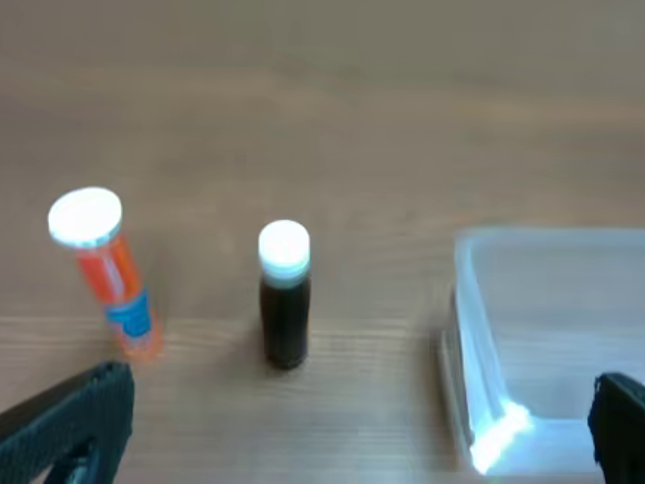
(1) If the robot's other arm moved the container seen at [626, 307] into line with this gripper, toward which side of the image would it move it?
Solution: left
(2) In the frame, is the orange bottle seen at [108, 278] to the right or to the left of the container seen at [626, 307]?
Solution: left
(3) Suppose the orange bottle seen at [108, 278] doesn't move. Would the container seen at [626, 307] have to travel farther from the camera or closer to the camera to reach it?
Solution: closer
